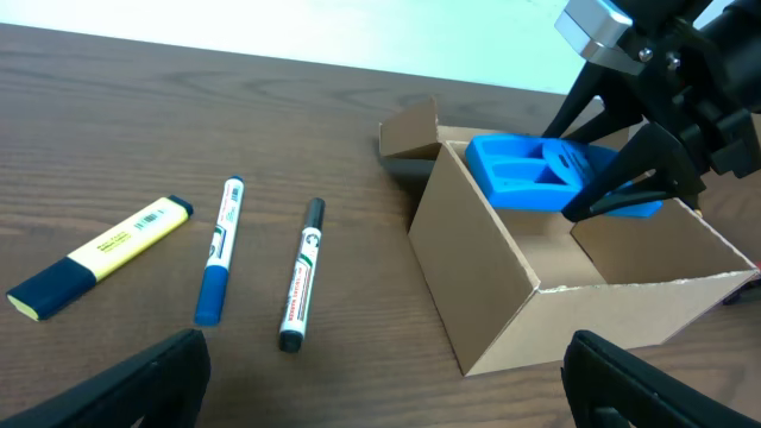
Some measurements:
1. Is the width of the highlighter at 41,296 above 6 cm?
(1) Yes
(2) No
2
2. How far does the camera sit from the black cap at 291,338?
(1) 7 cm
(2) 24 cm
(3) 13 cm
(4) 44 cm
2
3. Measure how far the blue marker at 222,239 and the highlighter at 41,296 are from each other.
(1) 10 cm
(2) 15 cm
1
